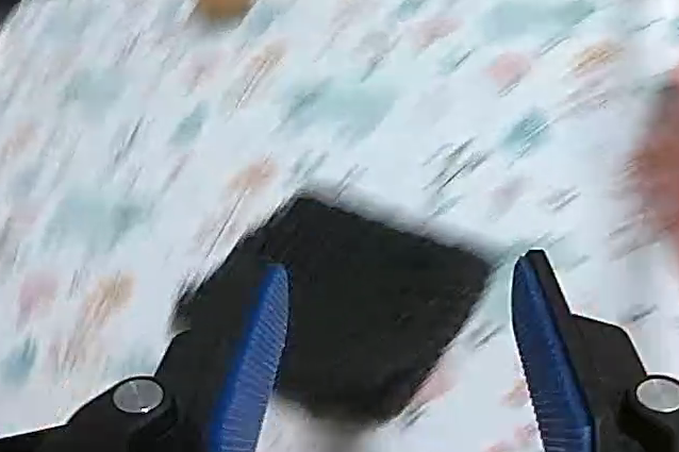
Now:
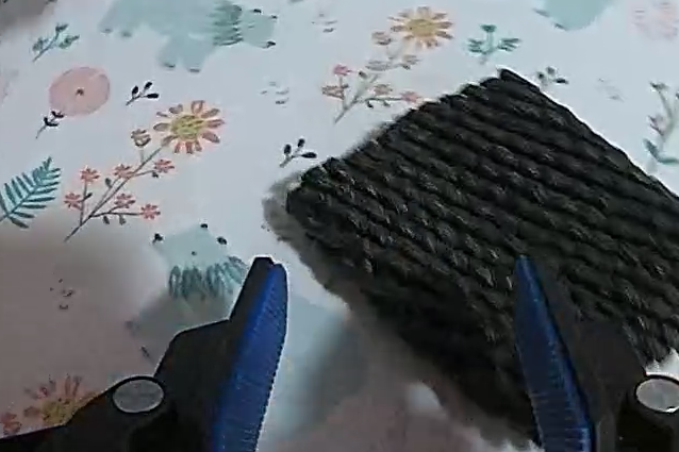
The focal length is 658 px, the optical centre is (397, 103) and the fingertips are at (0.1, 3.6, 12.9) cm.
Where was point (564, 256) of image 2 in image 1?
[368, 304]
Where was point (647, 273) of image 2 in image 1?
[427, 297]
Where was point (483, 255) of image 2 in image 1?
[309, 317]
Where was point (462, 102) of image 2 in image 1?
[281, 220]
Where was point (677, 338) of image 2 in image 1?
[449, 327]
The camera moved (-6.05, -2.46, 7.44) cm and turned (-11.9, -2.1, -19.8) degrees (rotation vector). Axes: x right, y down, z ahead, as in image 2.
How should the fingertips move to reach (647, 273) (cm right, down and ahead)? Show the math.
Match in image 1: (427, 297)
Lens distortion: too large to triangulate
Depth by eye ≈ 15.0 cm
Right of the camera ≈ 6.2 cm
Down from the camera ≈ 4.2 cm
Offset = (right, down, depth) − fingertips = (6.2, 4.2, 15.0) − (0.1, 3.6, 12.9) = (6.1, 0.6, 2.1) cm
Would the fingertips close on that exact spot? no
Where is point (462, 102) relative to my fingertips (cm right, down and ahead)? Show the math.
Match in image 1: (281, 220)
Lens distortion: small
With the camera's turn undone = (281, 220) rotated by (11.9, 2.1, 19.8) degrees = (297, 43)
Disparity in x = 297 − 462 = -165 px
Pixels from centre = 297 − 397 = -100 px
Depth = (focal length × move right − pixels from centre × move ahead) ÷ disparity = (658 × (-6.05) − (-100) × 7.44) ÷ (-165) = (-3980.9 − (-744)) ÷ (-165) = -3236.9 ÷ (-165) = 19.6 cm
Right of the camera = (x − centre x) × depth ÷ focal length = (462 − 397) × 19.6 ÷ 658 = 1.9 cm
Down from the camera = (y − centre y) × depth ÷ focal length = (102 − 103) × 19.6 ÷ 658 = 0.0 cm
Offset = (right, down, depth) − fingertips = (1.9, 0.0, 19.6) − (0.1, 3.6, 12.9) = (1.8, -3.6, 6.7) cm
Would the fingertips close on that exact spot? no
